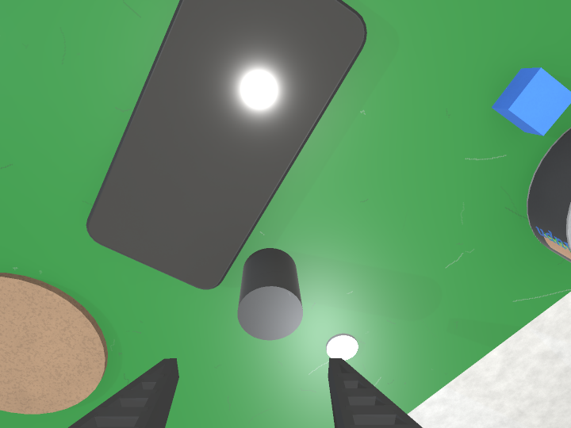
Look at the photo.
From the coaster seen at (x=46, y=347) to the phone seen at (x=220, y=129) it is 167 millimeters.
Comparing the coaster seen at (x=46, y=347) with the block seen at (x=533, y=101), the object at greater depth is the coaster.
The Euclidean distance from the cylinder seen at (x=270, y=296) to the block seen at (x=533, y=101) measures 148 millimeters.
By my estimate, point (x=175, y=131) is 156 millimeters from the camera.
